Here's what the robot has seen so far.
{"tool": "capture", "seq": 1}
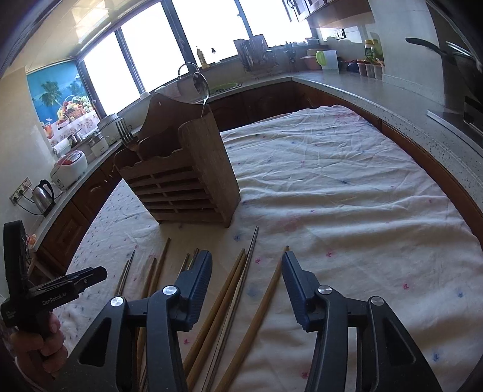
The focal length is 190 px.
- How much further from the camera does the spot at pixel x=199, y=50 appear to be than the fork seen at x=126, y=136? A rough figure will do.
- roughly 100 cm
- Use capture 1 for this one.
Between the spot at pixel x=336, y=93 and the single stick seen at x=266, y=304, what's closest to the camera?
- the single stick seen at x=266, y=304
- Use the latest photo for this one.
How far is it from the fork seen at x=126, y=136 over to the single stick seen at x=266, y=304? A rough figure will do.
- roughly 30 cm
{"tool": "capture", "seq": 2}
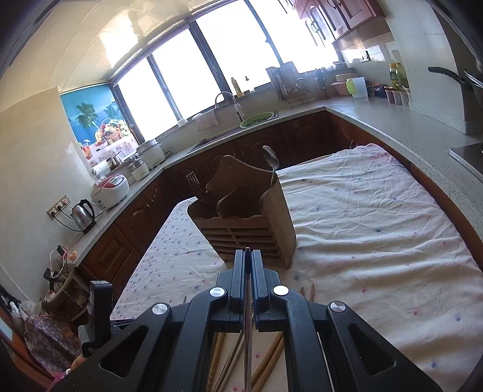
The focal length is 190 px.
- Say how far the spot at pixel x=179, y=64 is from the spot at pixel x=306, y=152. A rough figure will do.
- roughly 177 cm
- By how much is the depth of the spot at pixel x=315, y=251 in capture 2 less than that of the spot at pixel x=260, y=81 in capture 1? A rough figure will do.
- 80 cm
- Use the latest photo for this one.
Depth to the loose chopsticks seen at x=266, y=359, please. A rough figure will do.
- roughly 18 cm
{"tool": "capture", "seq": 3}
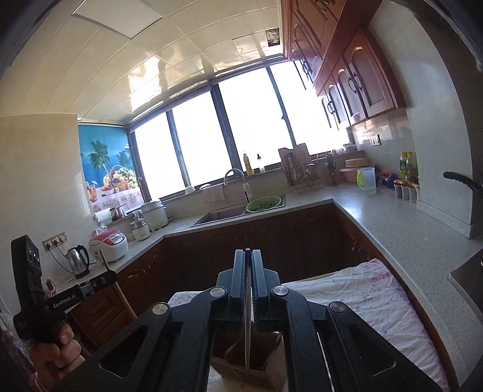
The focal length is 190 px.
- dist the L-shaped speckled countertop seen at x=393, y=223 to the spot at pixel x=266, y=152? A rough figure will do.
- roughly 154 cm
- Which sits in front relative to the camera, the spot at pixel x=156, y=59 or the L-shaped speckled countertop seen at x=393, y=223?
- the L-shaped speckled countertop seen at x=393, y=223
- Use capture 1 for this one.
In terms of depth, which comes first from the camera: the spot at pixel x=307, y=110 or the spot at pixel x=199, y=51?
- the spot at pixel x=307, y=110
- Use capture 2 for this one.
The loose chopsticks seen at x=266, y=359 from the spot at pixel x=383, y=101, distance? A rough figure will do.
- roughly 127 cm
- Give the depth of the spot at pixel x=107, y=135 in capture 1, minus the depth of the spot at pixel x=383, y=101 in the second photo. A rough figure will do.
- 63 cm
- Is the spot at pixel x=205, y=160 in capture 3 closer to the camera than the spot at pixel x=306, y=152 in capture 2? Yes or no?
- no
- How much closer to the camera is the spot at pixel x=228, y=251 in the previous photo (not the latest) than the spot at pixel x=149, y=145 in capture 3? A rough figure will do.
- 184 cm
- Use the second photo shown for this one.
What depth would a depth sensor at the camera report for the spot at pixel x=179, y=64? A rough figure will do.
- roughly 158 cm
